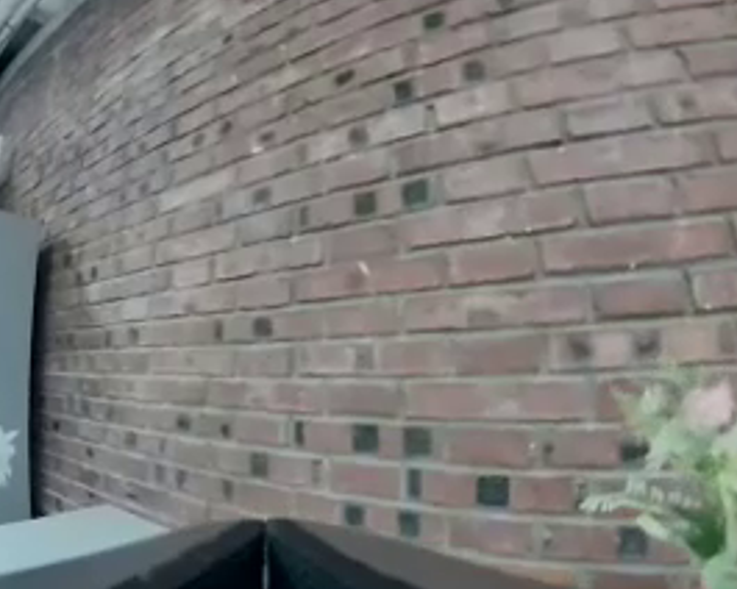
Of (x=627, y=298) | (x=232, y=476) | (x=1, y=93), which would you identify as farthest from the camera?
(x=1, y=93)

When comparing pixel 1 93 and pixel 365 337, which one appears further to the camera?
pixel 1 93

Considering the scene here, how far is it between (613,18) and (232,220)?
70.9cm

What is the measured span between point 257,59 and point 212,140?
0.640 ft

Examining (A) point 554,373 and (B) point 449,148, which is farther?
(B) point 449,148

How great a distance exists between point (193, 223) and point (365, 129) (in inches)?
15.56

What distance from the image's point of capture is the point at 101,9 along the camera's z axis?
116.2 cm

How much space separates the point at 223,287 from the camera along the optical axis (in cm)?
73.8

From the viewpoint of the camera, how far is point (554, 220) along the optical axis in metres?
0.542

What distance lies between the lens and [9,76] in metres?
1.543

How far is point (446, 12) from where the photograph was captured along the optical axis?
2.085ft

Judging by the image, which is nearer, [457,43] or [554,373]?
[554,373]

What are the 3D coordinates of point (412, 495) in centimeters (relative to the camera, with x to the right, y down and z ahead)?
(6.9, 27.6, 55.5)

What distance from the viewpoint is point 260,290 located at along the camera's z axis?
27.79 inches

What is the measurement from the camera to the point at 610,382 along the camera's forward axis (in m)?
0.490

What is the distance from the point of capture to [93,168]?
3.271ft

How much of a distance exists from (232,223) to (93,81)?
2.946ft

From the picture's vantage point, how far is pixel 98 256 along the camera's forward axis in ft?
3.031

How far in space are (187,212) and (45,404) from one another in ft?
2.487

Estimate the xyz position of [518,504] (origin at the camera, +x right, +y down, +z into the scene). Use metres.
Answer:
(0.198, 0.261, 0.504)

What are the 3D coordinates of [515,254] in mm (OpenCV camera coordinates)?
(193, -52, 555)

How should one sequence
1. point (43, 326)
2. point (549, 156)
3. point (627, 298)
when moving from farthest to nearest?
point (43, 326) > point (549, 156) > point (627, 298)

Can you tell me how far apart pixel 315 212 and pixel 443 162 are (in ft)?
0.712
